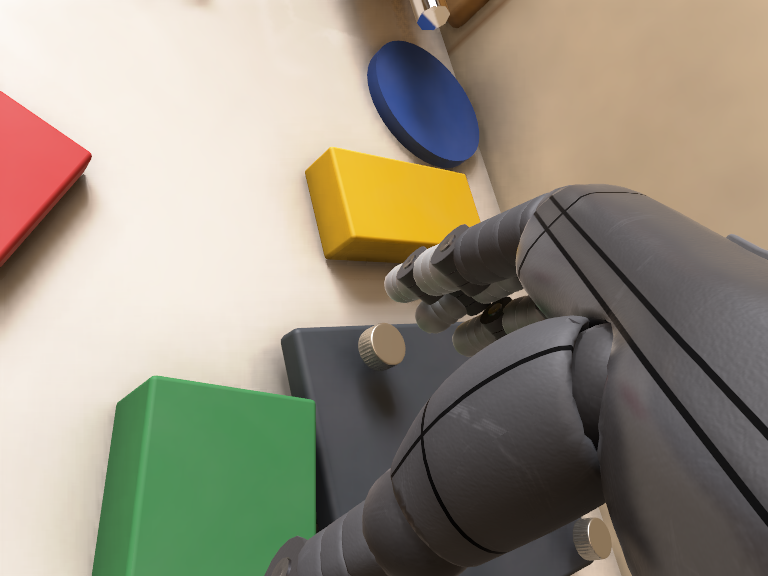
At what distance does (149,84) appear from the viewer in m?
0.27

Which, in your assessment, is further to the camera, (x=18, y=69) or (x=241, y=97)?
(x=241, y=97)

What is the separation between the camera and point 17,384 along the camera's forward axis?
7.60 inches

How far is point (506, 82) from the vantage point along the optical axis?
412mm

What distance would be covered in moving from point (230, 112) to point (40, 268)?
0.12m

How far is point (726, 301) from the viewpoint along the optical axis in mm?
64

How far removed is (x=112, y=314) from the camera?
220 mm

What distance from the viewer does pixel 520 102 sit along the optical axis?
0.40 m

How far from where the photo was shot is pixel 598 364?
0.07m

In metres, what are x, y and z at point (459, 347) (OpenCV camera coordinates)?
(0.023, 0.018, 0.189)

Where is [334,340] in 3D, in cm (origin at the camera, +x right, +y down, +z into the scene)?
(-2.1, 2.2, 25.2)

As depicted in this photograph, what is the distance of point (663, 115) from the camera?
333 millimetres

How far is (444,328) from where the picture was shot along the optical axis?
18.7 cm

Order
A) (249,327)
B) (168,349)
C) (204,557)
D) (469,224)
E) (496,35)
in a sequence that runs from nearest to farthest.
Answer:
1. (204,557)
2. (168,349)
3. (249,327)
4. (469,224)
5. (496,35)

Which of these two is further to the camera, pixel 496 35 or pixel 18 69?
pixel 496 35

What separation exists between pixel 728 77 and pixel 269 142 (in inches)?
9.23

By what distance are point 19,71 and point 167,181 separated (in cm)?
6.6

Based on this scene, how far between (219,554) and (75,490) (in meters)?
0.05

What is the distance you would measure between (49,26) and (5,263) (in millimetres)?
109

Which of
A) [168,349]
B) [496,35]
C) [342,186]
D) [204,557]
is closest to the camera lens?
[204,557]

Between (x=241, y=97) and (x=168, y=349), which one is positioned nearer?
(x=168, y=349)

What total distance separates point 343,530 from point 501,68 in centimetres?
37.8

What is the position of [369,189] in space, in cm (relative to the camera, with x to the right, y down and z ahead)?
(-0.7, -4.8, 29.8)
